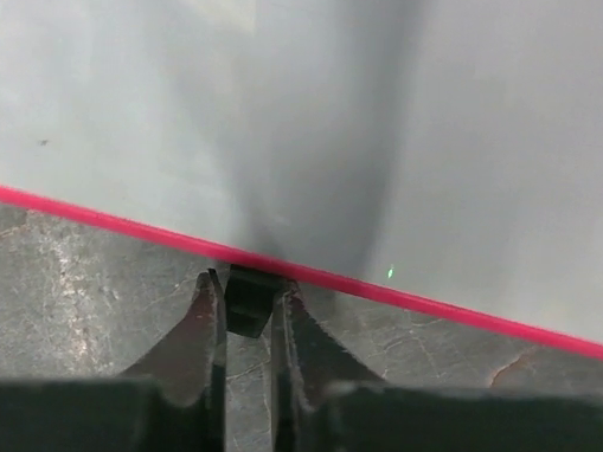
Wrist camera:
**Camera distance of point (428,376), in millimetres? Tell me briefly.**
Along the camera's viewing axis, point (428,376) is 175 millimetres out.

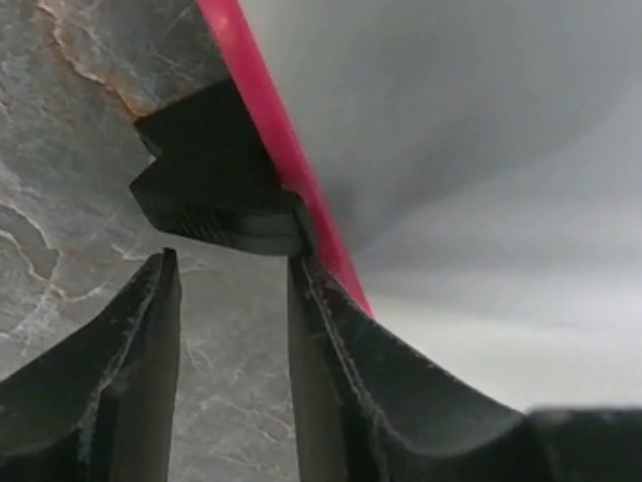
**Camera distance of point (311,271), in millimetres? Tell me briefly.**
Along the camera's viewing axis, point (311,271) is 128 millimetres out.

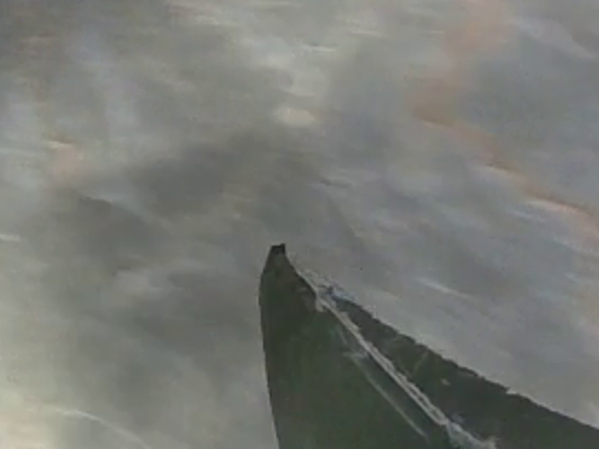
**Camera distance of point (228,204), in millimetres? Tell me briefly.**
Along the camera's viewing axis, point (228,204) is 186 millimetres out.

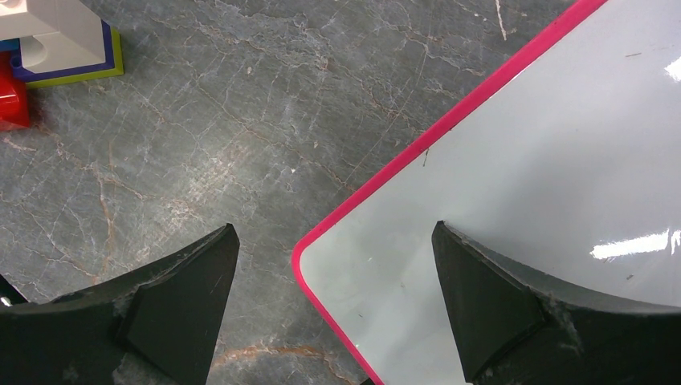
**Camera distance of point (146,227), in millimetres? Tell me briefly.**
Along the camera's viewing axis, point (146,227) is 243 millimetres out.

